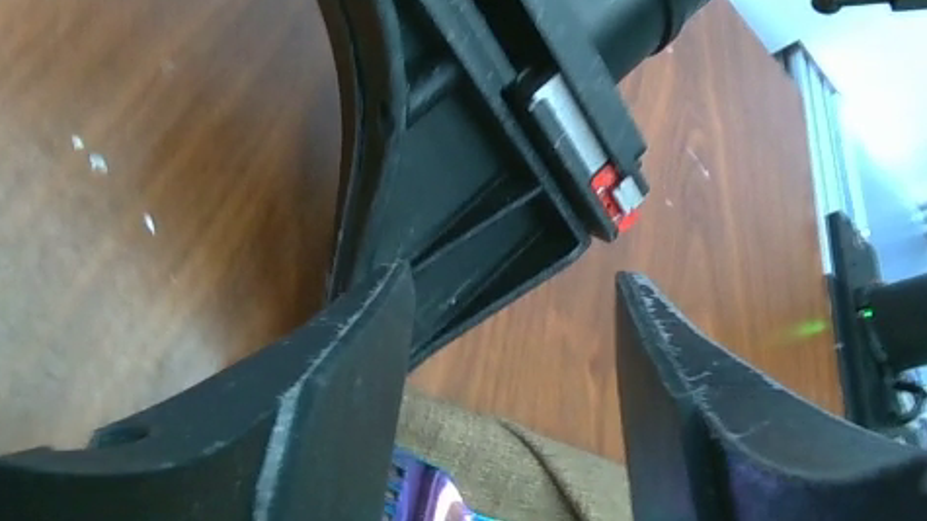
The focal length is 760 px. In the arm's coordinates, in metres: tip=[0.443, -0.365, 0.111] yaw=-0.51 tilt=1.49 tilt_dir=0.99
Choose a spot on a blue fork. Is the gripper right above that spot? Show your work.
Blue fork: at (426, 516)
Where the gripper would land: (264, 396)
Offset right in the image ≈ 0.046 m
Offset up in the image ≈ -0.026 m
Image right, in the arm's axes = (cos(yaw), sin(yaw)) = (cos(-0.51), sin(-0.51)) = (0.873, -0.488)
Image up, in the arm's axes = (-sin(yaw), cos(yaw)) = (0.488, 0.873)
Move = offset right × image right + offset up × image up = 0.046 × (0.873, -0.488) + (-0.026) × (0.488, 0.873) = (0.027, -0.045) m
New position = tip + move = (0.443, -0.365) + (0.027, -0.045) = (0.470, -0.410) m
Length of the move = √(0.027² + (-0.045)²) = 0.052 m
Lined up (within 0.02 m)? 0.052 ≥ 0.02, so no
